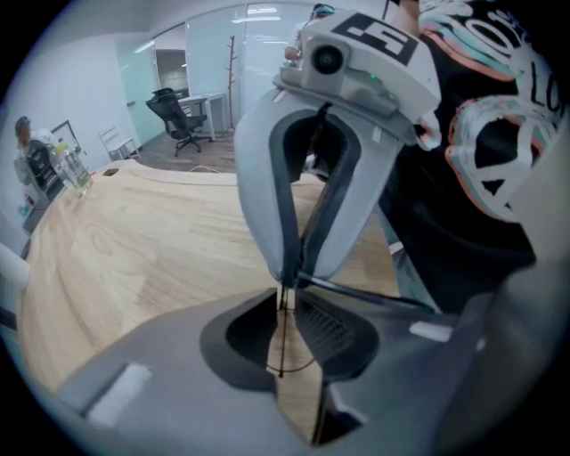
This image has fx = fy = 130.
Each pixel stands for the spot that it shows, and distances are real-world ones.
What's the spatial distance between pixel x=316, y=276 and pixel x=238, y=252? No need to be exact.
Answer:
About 0.10 metres
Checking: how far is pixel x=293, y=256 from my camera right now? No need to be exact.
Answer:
About 0.07 metres
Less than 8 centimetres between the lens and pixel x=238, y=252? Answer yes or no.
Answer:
No
